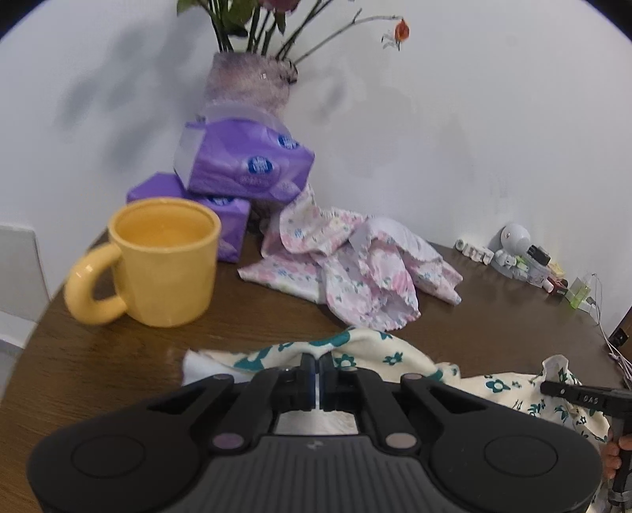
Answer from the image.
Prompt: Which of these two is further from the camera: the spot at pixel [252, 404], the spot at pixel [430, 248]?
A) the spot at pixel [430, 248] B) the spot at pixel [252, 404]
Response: A) the spot at pixel [430, 248]

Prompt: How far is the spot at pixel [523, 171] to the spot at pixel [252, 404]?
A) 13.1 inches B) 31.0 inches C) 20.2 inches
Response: B) 31.0 inches

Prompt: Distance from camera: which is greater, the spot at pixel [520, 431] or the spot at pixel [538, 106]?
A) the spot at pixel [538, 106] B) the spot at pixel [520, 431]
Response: A) the spot at pixel [538, 106]

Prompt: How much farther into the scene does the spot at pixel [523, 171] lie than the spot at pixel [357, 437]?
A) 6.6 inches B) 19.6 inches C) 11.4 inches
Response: B) 19.6 inches

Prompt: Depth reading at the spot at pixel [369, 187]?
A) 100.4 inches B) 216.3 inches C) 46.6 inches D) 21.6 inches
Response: D) 21.6 inches

